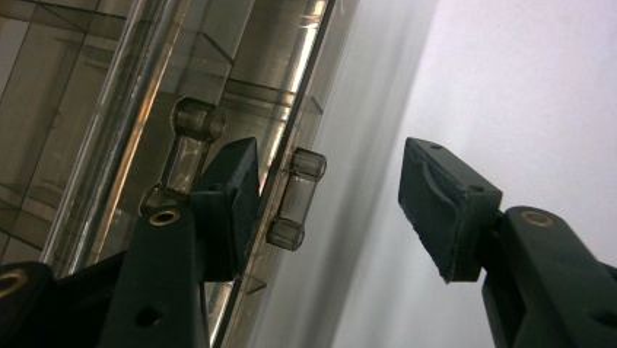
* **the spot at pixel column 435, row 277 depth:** 0.146 metres
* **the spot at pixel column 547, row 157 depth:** 0.141 metres
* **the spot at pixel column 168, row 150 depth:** 0.085 metres
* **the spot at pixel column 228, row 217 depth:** 0.072 metres
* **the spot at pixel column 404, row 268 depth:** 0.150 metres
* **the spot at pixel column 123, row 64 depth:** 0.070 metres
